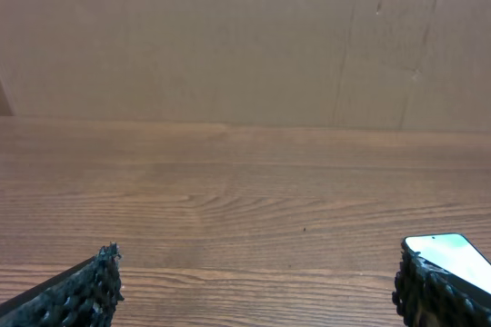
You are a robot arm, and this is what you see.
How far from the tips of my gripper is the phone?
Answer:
309 mm
